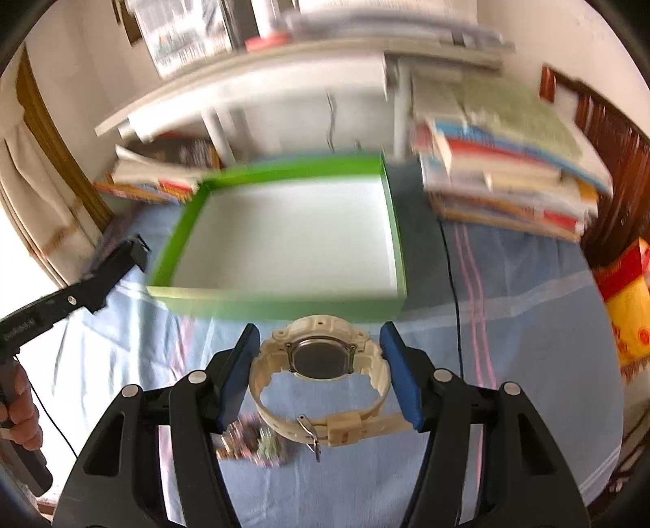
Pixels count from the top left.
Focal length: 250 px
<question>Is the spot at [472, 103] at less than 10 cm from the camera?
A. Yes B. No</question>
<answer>B</answer>
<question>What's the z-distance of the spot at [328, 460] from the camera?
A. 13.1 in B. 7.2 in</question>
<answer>B</answer>
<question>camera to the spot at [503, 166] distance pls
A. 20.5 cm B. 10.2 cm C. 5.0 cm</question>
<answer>A</answer>
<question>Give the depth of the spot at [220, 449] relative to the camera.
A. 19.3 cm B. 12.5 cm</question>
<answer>A</answer>
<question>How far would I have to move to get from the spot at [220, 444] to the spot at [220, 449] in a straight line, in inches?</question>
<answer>0.2 in</answer>
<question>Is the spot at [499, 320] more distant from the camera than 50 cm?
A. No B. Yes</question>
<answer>A</answer>
